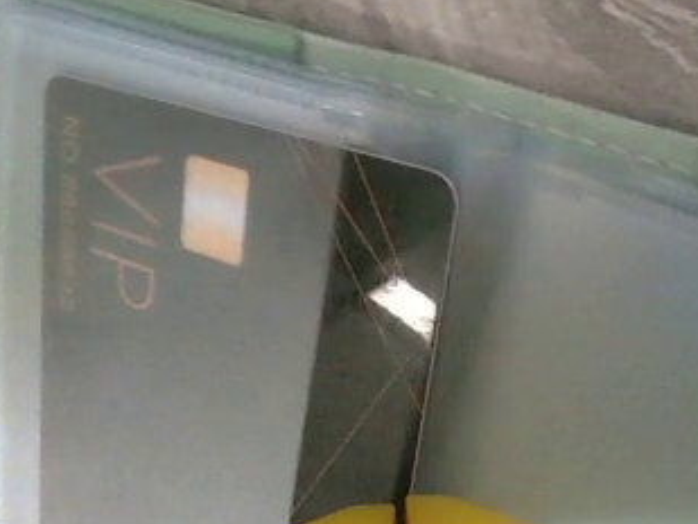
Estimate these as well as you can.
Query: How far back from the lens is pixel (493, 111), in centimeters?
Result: 9.0 cm
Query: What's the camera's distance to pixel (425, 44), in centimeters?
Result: 9.2 cm
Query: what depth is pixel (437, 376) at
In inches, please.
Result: 4.0 in
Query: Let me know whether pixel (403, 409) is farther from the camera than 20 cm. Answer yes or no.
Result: No
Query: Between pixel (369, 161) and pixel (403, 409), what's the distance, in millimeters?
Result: 29 mm
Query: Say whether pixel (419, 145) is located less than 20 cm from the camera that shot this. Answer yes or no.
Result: Yes
